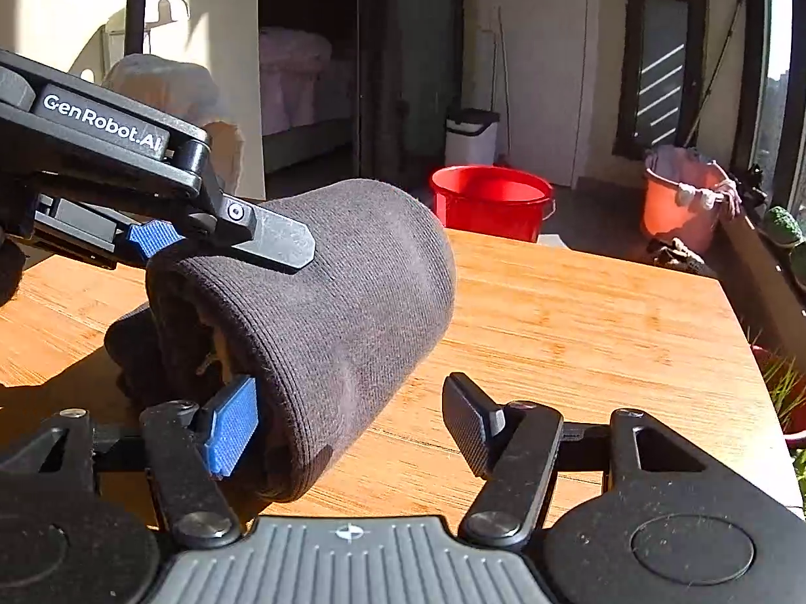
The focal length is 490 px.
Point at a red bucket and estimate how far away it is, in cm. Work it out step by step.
Position in the image: (510, 214)
Endpoints: (432, 189), (554, 211)
Size in pixels = √((554 - 432)² + (211 - 189)²) = 124 px
Actual size ≈ 32.9 cm
Distance from the camera = focal length × actual size / size in pixels = 490 × 32.9 / 124 = 130.0 cm
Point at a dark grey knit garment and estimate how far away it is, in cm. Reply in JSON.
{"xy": [332, 339], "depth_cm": 15.4}
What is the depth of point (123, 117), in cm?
9.9
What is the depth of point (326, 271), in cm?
16.3
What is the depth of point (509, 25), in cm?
217.2
